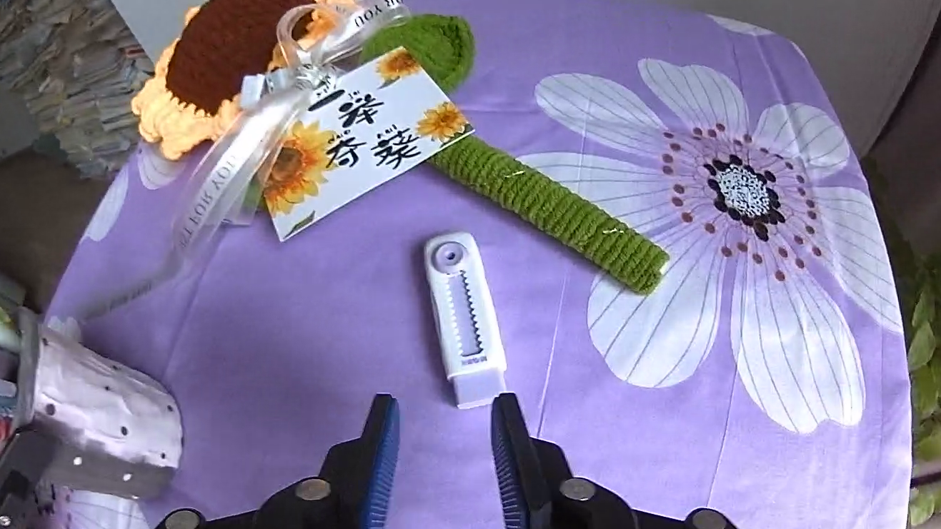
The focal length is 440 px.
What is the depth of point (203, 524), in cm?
6.2
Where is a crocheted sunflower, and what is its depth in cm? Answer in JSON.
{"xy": [191, 99], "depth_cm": 25.0}
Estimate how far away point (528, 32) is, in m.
0.28
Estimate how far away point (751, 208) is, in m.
0.19
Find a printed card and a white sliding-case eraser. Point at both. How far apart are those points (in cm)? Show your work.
Printed card: pixel (381, 118), depth ≈ 21.4 cm
White sliding-case eraser: pixel (472, 353), depth ≈ 16.8 cm
Gap across the image ≈ 12.2 cm
Depth gap = 21.4 - 16.8 = 4.6 cm
Straight-line distance = √(gap across the image² + depth gap²) = √(12.2² + 4.6²) = 13.0 cm
